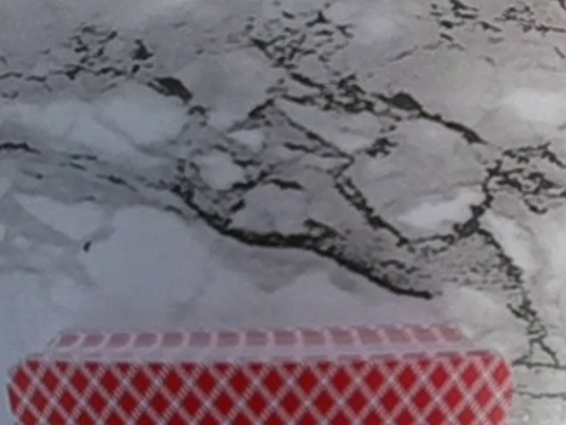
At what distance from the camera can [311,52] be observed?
7.8 cm

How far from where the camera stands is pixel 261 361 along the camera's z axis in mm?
64

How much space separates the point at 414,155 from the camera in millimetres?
79

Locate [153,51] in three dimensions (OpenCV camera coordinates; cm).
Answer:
(-1.8, -2.3, 7.8)

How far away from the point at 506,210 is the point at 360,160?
2.2 centimetres

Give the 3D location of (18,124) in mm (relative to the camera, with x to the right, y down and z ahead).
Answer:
(-38, -14, 79)

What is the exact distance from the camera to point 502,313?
0.08 metres

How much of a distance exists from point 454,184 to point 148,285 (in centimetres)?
4.5

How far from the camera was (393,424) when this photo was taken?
0.07 m

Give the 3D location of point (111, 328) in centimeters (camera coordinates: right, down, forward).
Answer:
(-2.5, 1.7, 8.3)

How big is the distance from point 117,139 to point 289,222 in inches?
1.05

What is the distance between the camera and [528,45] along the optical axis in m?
0.08

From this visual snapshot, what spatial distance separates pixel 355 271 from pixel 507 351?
27mm

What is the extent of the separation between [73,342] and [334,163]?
43mm

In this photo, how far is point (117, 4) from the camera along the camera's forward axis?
3.04 inches

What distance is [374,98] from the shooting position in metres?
0.08

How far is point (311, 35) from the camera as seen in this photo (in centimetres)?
7.7
